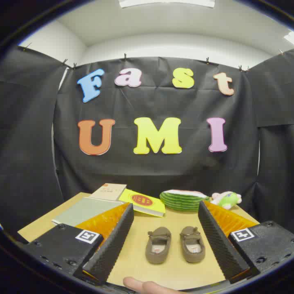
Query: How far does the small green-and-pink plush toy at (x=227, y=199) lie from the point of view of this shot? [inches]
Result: Around 24.0 inches.
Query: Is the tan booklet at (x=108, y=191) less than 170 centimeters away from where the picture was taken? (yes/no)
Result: Yes.
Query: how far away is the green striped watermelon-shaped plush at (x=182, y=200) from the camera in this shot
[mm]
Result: Around 670 millimeters.
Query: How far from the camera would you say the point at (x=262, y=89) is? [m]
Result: Around 0.731 meters.
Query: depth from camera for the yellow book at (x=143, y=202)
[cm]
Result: Around 70.4 centimeters.
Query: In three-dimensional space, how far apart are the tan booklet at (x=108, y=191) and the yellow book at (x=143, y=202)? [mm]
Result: Around 251 millimeters.
